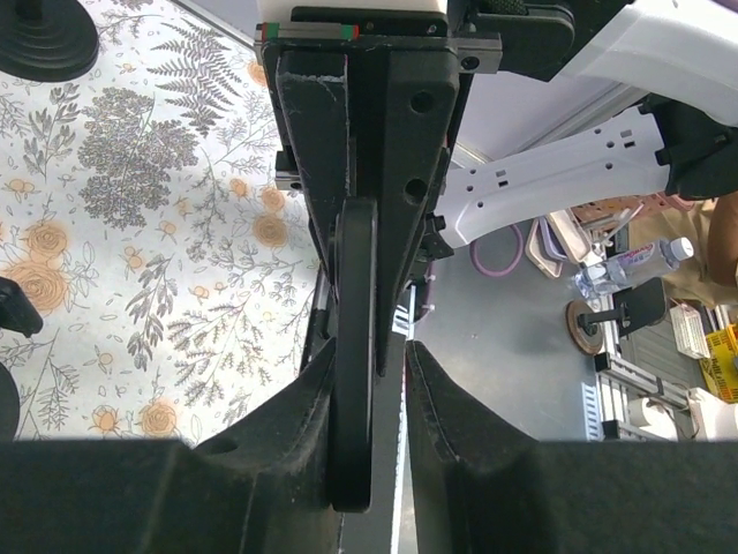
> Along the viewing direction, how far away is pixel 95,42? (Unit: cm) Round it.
Approx. 49 centimetres
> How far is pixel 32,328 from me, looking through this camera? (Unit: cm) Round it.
Approx. 21 centimetres
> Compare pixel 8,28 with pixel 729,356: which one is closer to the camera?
Pixel 8,28
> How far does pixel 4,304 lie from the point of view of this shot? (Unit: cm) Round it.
Approx. 19 centimetres
